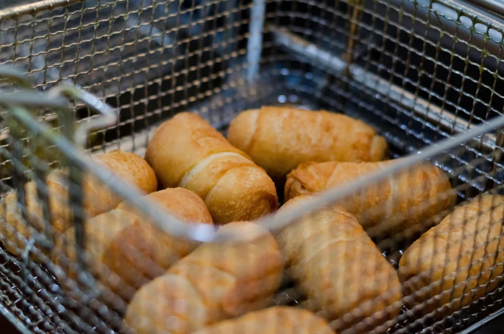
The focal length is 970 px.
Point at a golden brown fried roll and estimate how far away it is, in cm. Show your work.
Location: (381, 194)
Edges: (287, 179), (454, 202)
Size in the image = √((454 - 287)² + (202 - 179)²) = 169 px
Actual size ≈ 9.3 cm
Depth = focal length · actual size / size in the image = 970 · 9.3 / 169 = 53.4 cm
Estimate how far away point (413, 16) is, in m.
0.60
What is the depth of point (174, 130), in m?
0.56
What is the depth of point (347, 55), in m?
0.66
